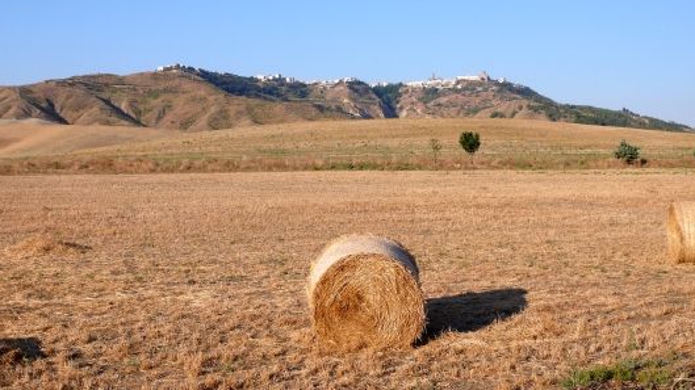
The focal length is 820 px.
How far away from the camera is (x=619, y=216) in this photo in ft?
83.1

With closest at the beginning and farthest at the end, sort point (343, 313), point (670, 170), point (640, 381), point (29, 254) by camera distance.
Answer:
point (640, 381) < point (343, 313) < point (29, 254) < point (670, 170)

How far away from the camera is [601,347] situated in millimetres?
9618

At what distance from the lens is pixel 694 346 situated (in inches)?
374

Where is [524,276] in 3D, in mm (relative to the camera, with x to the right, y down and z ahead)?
(3156, 1451, 14732)

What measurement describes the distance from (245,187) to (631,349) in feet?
101

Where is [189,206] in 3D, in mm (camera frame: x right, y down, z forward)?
(-5515, 413, 28674)

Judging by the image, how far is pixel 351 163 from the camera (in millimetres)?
56785

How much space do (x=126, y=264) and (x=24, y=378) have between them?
780cm

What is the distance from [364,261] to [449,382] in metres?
2.24

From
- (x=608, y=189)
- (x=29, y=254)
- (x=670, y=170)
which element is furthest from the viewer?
(x=670, y=170)

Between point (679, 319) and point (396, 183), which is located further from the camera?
point (396, 183)

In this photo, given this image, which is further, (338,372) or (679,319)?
(679,319)

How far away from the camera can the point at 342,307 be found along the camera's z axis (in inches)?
396

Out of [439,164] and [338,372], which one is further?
[439,164]

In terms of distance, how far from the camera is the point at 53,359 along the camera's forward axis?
30.3 ft

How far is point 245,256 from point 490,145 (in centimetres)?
6263

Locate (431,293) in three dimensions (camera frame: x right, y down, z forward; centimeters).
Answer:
(134, 158, 1320)

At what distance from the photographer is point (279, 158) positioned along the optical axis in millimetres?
60998

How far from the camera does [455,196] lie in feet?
107

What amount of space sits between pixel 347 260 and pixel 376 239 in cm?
95

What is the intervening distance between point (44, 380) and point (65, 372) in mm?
267

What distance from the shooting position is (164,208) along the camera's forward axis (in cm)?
2825
